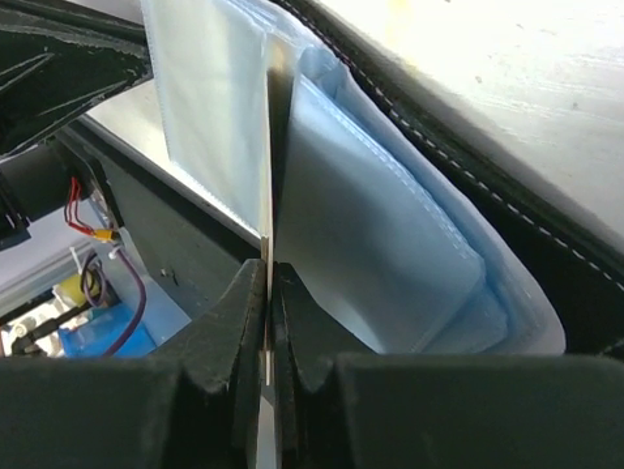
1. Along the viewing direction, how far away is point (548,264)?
About 90 mm
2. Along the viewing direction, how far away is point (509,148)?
About 89 mm
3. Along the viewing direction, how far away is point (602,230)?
About 84 mm
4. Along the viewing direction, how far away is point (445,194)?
About 92 mm
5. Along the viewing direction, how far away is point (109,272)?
About 801 mm
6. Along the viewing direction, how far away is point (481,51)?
About 83 mm
